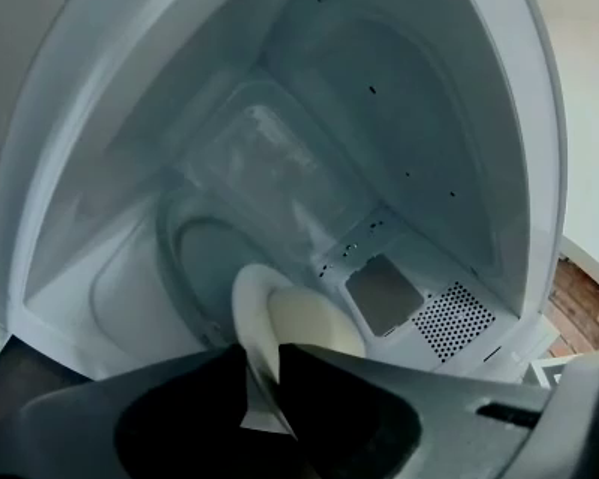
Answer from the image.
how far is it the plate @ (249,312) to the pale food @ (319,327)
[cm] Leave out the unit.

5.2

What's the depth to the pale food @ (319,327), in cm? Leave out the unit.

14.3

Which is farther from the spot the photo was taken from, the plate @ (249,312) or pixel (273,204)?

pixel (273,204)

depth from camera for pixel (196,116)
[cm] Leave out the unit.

20.7

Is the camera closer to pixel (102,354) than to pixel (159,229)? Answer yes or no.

Yes.

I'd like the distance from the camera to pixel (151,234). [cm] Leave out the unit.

14.4

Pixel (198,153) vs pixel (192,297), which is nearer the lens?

pixel (192,297)

